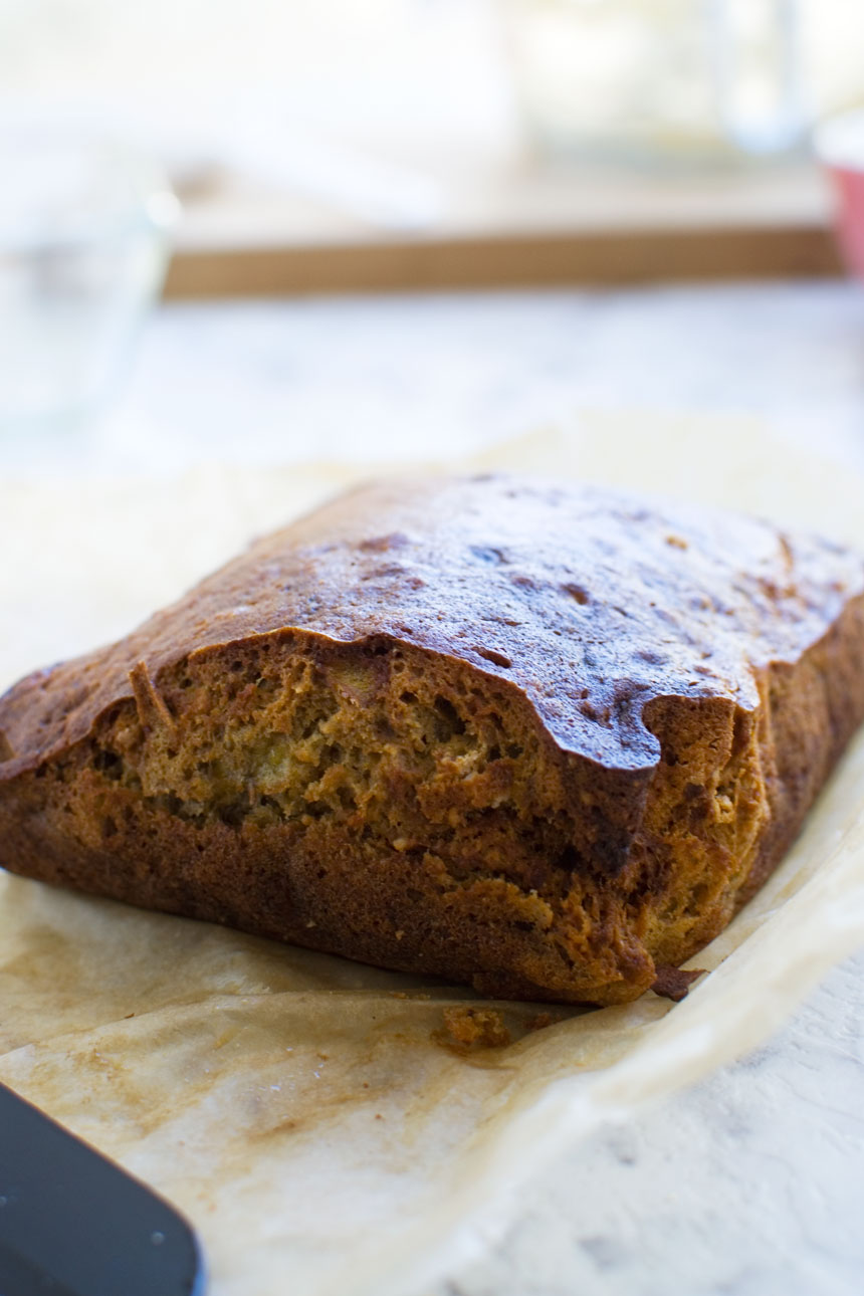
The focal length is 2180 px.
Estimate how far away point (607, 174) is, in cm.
104.5
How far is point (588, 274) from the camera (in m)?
0.997
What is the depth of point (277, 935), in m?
0.554
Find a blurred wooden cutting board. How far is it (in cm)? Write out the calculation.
Location: (513, 235)
Opposite edges: (176, 250), (829, 219)
Apparent size = √((829 - 176)² + (250 - 219)²) = 654 px
Actual size ≈ 30.0 cm
Depth = focal length · actual size / apparent size = 2180 · 30.0 / 654 = 100.0 cm
